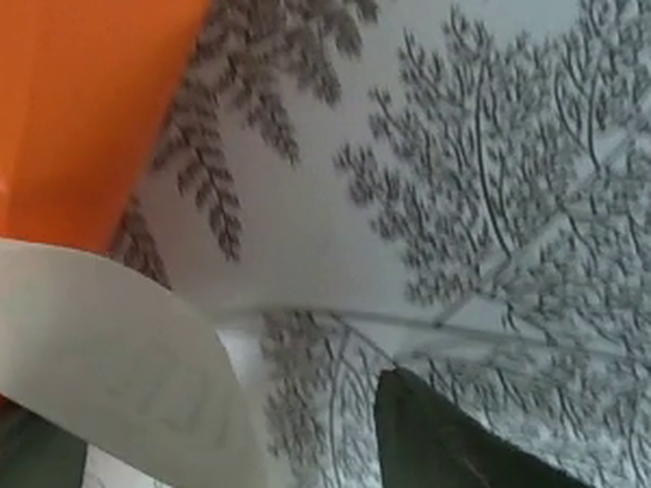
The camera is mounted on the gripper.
Input: What distance is the point at <270, 298> from the camera at?
Output: Approximately 0.155 meters.
Input: At what distance from the camera does the point at <409, 380> appear?
Output: Approximately 0.136 meters.
Input: Tell me how far into the scene the point at <626, 3> sits, measured from the camera.
Output: Approximately 0.133 meters.
